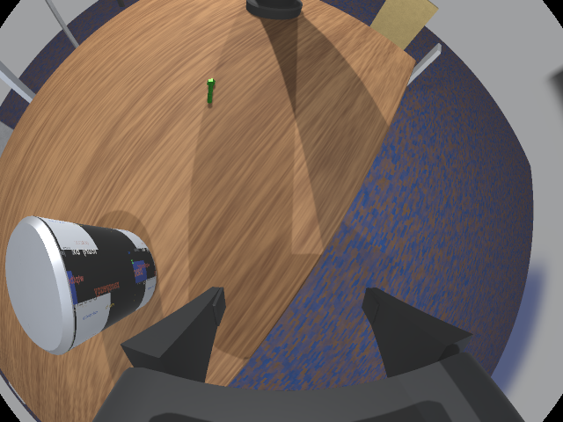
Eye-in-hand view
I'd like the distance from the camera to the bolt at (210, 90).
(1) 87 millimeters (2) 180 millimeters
2
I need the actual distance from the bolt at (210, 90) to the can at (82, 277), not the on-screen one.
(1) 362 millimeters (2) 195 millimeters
2
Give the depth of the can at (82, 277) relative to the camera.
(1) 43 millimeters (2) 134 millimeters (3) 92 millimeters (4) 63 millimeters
4
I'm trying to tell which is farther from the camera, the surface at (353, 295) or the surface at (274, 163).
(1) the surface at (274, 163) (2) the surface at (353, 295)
2
